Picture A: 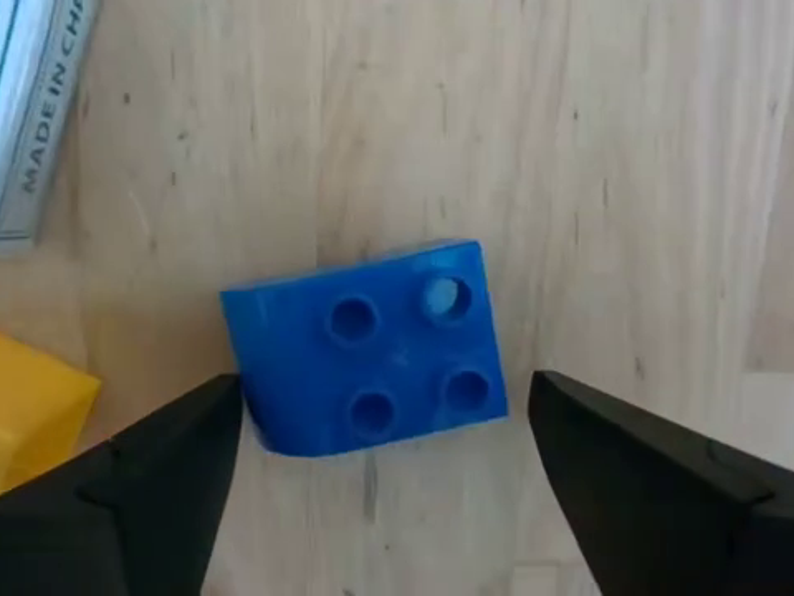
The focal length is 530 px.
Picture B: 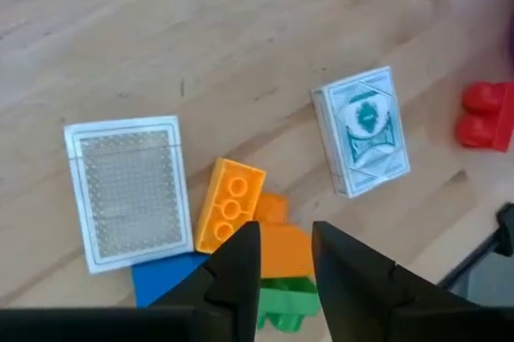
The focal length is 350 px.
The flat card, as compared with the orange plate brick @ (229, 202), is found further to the left in the image.
